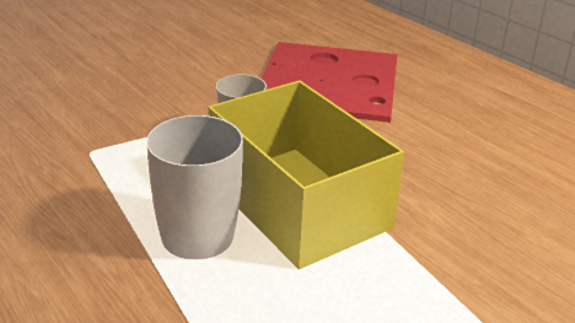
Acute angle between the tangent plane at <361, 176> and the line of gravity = 0°
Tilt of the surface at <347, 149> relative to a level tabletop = 90°
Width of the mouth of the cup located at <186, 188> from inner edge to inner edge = 9.1 centimetres
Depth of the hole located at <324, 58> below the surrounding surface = 0.8 centimetres
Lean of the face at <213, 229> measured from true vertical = 6°
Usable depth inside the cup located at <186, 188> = 11.4 centimetres
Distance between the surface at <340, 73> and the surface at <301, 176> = 27.6 centimetres
